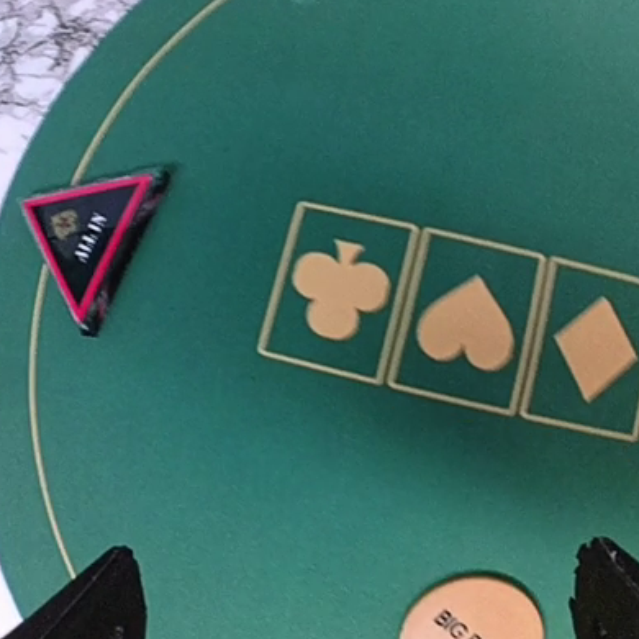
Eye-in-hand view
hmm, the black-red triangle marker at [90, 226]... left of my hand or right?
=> Left.
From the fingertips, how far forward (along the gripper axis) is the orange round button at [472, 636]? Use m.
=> About 0.037 meters.
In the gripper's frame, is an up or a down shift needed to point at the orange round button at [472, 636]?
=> Down.
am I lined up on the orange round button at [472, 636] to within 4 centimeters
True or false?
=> False.
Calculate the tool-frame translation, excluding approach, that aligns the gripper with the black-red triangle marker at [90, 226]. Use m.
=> Left: 0.100 meters, up: 0.026 meters.
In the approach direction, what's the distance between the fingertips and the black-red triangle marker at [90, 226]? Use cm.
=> About 12.7 centimeters.
